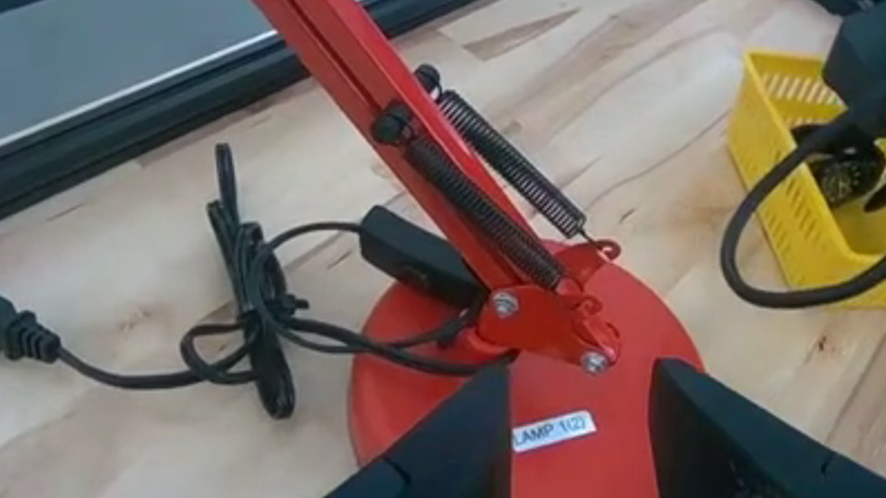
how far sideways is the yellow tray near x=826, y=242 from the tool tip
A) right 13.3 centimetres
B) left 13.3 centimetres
A) right 13.3 centimetres
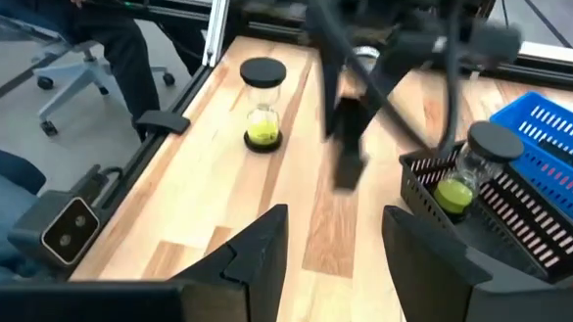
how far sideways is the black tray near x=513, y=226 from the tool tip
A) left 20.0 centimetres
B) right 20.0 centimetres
B) right 20.0 centimetres
